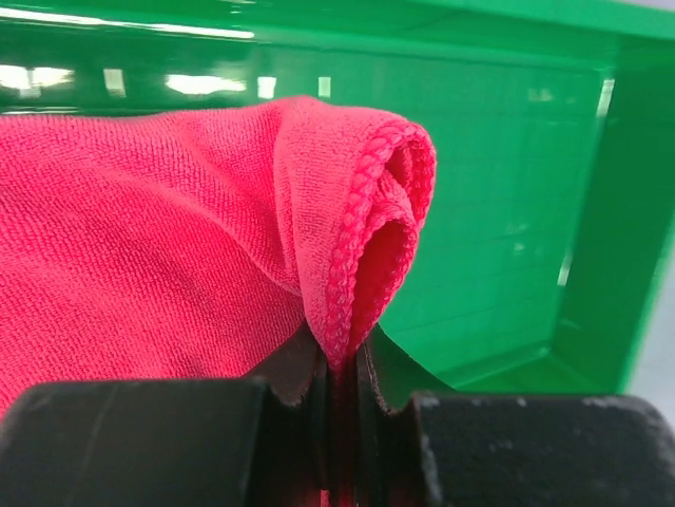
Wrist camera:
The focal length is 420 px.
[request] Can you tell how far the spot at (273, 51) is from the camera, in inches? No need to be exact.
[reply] 7 inches
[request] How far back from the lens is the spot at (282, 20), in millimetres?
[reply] 162 millimetres
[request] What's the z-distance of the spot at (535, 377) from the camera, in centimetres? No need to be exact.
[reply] 31 centimetres
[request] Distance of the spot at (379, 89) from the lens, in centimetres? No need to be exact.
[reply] 20 centimetres
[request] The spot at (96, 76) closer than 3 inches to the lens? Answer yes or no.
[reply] no
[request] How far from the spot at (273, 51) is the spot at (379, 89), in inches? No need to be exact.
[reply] 2 inches
